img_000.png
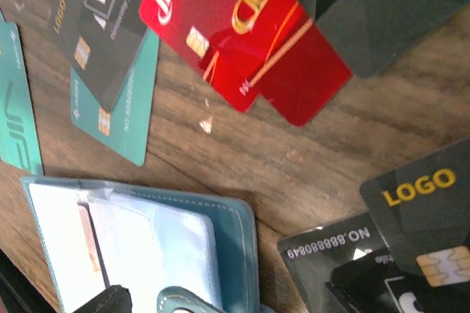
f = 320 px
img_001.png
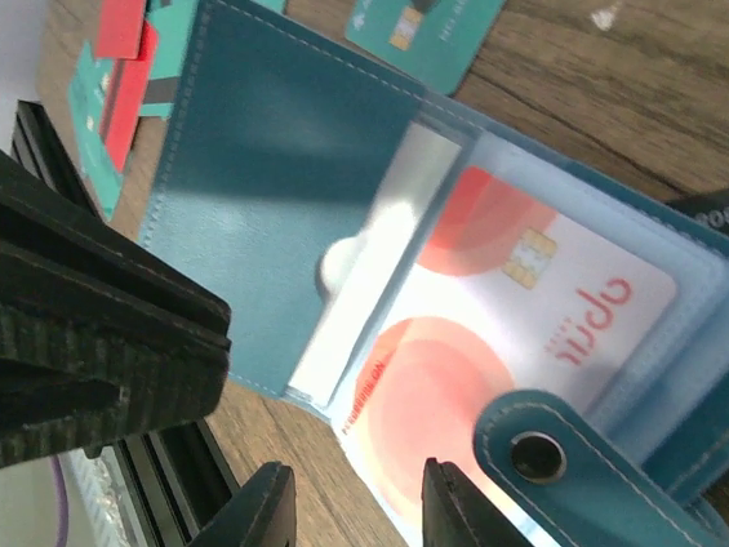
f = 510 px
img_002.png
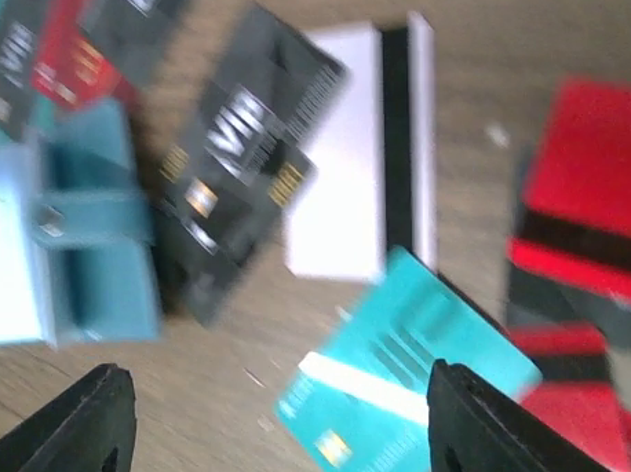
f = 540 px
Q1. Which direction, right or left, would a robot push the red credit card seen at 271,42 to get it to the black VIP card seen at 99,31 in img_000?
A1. Left

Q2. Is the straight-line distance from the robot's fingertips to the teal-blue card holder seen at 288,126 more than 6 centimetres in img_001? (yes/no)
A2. Yes

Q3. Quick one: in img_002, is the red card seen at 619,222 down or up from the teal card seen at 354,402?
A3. Up

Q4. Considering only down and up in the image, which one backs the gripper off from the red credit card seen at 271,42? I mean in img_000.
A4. Down

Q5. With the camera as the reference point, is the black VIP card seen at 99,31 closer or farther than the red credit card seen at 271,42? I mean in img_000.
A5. Farther

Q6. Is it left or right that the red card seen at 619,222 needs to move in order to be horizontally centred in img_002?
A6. Left

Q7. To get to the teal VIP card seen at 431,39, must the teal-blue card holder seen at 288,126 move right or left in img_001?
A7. Right

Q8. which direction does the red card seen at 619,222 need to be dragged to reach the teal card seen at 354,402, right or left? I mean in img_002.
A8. Left

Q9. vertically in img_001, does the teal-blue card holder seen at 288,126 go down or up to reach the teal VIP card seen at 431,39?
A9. Up

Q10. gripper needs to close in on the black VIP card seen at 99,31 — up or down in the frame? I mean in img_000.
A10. Up

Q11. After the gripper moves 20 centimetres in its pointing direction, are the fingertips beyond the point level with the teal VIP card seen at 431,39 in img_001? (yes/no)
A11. Yes

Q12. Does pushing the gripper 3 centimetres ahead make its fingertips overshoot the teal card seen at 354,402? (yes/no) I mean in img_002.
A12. No

